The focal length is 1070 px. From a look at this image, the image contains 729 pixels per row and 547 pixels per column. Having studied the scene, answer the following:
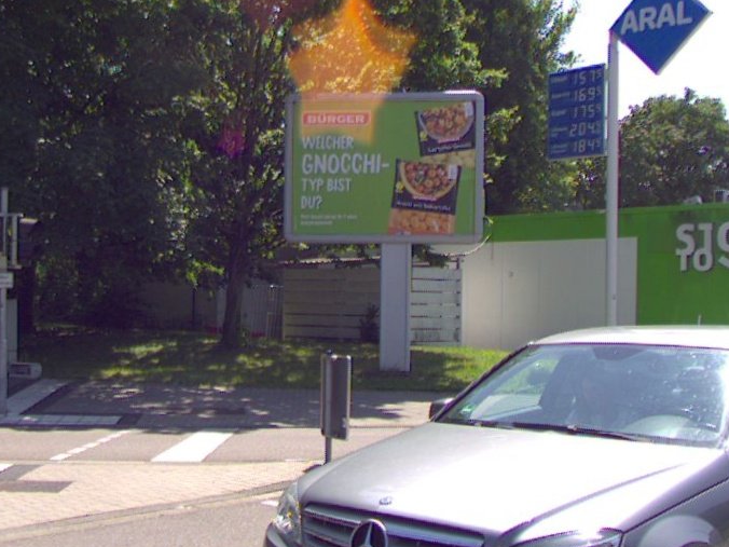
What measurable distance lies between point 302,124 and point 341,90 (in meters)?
4.50

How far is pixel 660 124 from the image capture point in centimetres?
7143

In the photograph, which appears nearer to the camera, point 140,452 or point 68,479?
point 68,479

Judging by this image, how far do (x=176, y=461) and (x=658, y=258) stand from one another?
18.4 metres

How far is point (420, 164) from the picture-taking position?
21389 mm

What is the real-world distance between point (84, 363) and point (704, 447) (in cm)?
1882

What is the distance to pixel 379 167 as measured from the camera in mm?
21376

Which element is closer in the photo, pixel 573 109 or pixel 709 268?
pixel 573 109

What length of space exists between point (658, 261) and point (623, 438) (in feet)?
73.7

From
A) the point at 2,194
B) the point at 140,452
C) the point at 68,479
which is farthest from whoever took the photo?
the point at 2,194

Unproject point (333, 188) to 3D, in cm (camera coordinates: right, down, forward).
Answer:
(-65, -162, 2133)

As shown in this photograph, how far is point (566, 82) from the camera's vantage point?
79.2 ft

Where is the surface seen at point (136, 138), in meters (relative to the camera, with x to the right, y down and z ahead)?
(-4.37, -2.49, 20.17)

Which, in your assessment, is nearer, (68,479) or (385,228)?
(68,479)

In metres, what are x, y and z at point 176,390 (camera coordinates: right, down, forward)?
(-3.32, 1.98, 18.55)

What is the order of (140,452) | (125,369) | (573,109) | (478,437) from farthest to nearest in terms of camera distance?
(573,109), (125,369), (140,452), (478,437)

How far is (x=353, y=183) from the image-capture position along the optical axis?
21351mm

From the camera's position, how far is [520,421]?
17.0ft

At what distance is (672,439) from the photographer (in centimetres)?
477

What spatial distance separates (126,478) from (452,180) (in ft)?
43.6

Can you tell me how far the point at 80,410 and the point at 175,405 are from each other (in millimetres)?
1582

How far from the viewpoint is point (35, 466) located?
384 inches

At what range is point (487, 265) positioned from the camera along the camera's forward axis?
29619 millimetres
